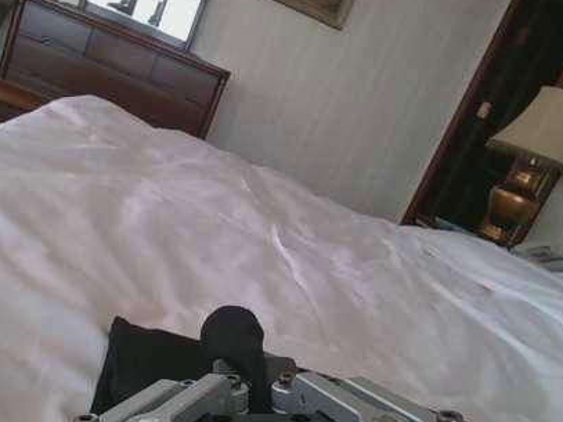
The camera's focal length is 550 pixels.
Q: If you measured straight from the surface at column 471, row 101 to the surface at column 471, row 87 with a ruler, what would you get? (in m)
A: Around 0.10 m.
Q: Range to the surface at column 471, row 101? (in m)
A: 3.66 m or so.
Q: I need to know which is nearer the camera, the surface at column 165, row 56 or the surface at column 403, row 108.
A: The nearer one is the surface at column 165, row 56.
Q: closer one? the surface at column 83, row 122 / the surface at column 486, row 36
A: The surface at column 83, row 122 is in front.
Q: Give me the depth of the surface at column 471, row 87. (in m)
A: It's 3.69 m away.
Q: For this image, determine the depth of the surface at column 144, row 57. (in m)
A: It's roughly 2.84 m from the lens.
Q: Estimate the distance that separates the surface at column 165, row 56 and the surface at column 83, row 122. (in m)
A: My estimate is 1.94 m.
